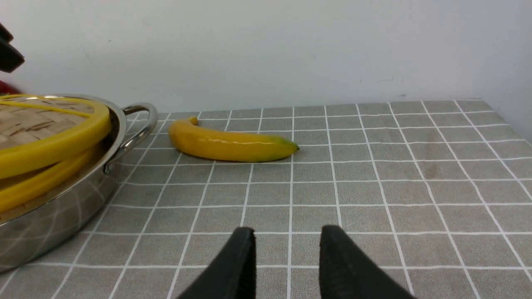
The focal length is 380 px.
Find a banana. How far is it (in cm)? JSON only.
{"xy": [235, 146], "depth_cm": 45.0}
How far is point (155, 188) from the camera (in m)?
0.423
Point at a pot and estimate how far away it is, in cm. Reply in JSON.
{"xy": [38, 231], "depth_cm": 30.9}
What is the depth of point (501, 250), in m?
0.319
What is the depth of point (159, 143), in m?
0.519
